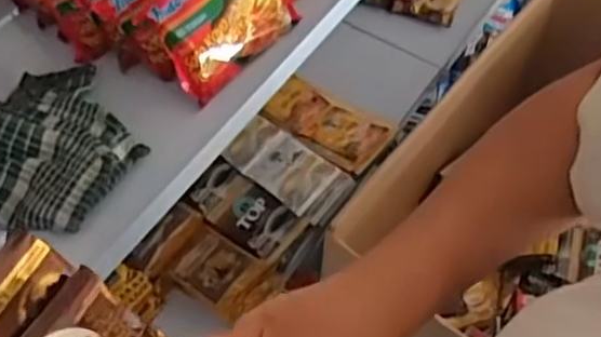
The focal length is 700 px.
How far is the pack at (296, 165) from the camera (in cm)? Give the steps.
Edge pixels: (239, 134), (342, 206)
Physical size ≈ 17.9 cm
Size in the image = √((342 − 239)² + (206 − 134)²) = 126 px
Distance from the camera = focal length × physical size ÷ size in the image = 700 × 17.9 ÷ 126 = 99.4 cm
